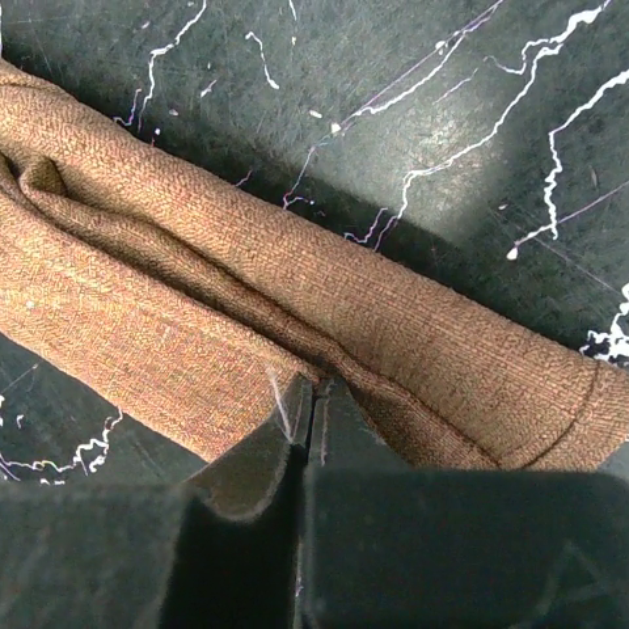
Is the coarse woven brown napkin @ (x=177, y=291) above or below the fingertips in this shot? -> above
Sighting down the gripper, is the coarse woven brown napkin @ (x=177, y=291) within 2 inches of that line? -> yes
